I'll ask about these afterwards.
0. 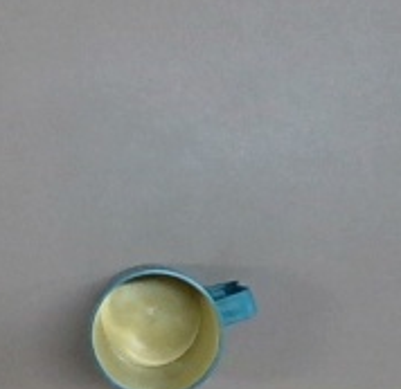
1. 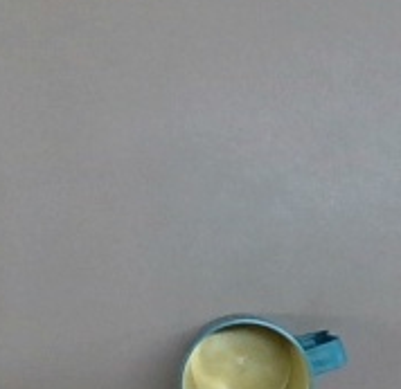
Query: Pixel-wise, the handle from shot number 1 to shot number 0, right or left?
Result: left
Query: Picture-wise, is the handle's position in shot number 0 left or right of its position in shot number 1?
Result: left
